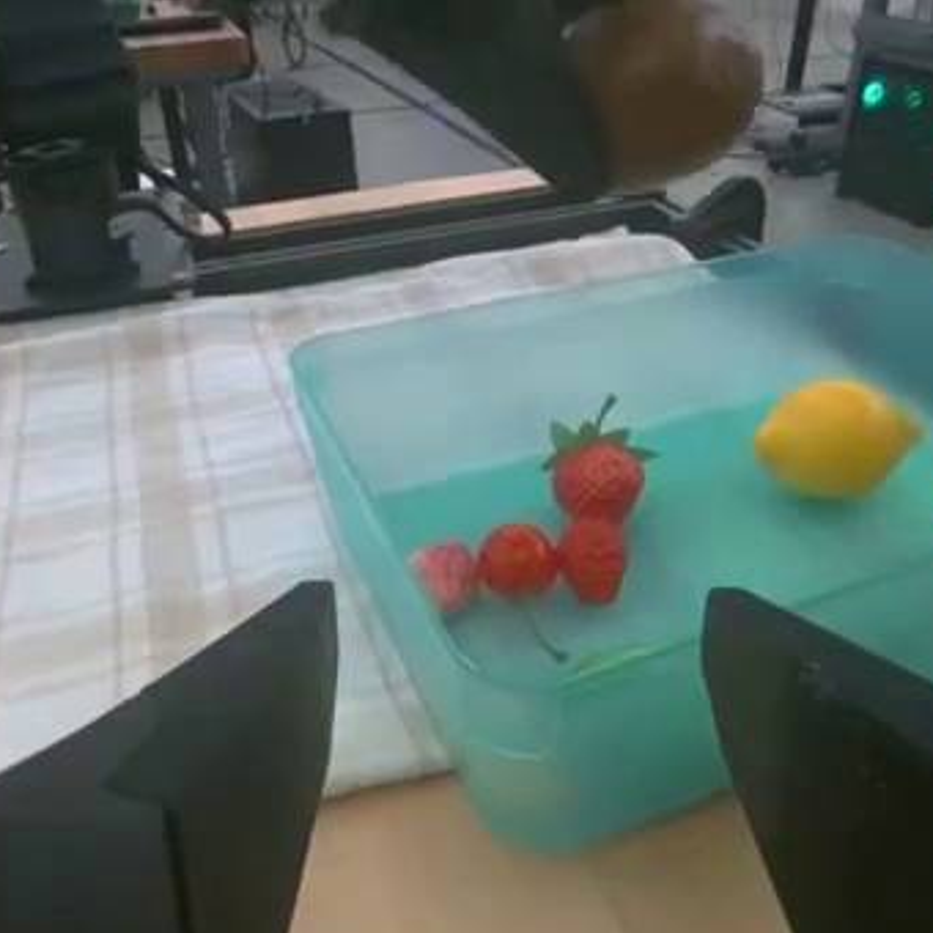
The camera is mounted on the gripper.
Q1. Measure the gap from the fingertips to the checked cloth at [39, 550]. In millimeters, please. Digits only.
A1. 279

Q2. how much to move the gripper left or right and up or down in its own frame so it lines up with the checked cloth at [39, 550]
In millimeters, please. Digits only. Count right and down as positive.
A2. -164, 85

